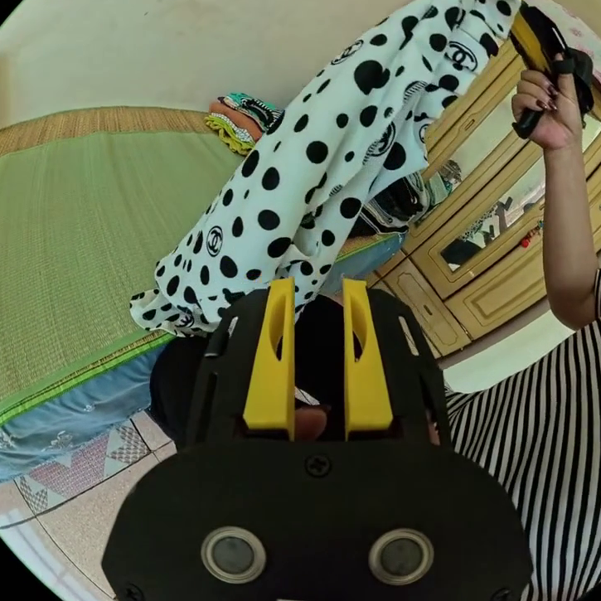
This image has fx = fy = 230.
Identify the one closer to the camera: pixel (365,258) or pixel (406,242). Pixel (365,258).
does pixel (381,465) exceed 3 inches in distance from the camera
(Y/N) N.
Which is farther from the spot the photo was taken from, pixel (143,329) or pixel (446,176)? Pixel (446,176).
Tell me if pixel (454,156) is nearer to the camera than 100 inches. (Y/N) Y.
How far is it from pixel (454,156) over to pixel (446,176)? 5.7 inches.
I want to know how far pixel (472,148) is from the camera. 35.7 inches.
